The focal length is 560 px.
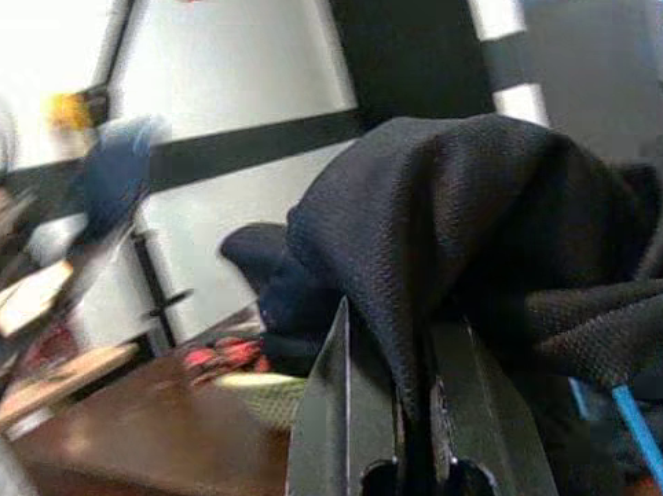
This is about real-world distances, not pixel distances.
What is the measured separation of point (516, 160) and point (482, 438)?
0.048 metres

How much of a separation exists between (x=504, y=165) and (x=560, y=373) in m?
0.036

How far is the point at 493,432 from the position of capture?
0.068 meters

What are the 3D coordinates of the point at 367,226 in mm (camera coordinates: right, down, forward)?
(6, -3, 85)

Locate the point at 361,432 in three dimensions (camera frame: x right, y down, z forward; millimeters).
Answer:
(4, 23, 70)

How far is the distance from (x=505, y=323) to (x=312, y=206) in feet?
0.130

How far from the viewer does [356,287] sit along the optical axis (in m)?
0.083

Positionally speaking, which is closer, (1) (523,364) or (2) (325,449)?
(2) (325,449)

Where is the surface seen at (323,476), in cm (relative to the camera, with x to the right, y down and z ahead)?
(-0.1, 2.7, 6.6)

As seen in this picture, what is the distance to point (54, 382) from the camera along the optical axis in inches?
40.32

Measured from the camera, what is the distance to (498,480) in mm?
64

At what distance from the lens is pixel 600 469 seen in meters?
0.098

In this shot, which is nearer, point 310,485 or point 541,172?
point 310,485

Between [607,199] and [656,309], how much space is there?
23mm

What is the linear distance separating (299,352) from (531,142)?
6.4 cm

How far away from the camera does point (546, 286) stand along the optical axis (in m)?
0.099

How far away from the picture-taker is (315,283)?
0.107 m

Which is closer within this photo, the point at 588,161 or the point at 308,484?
the point at 308,484

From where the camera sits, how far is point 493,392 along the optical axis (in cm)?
7.3

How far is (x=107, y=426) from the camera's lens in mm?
810
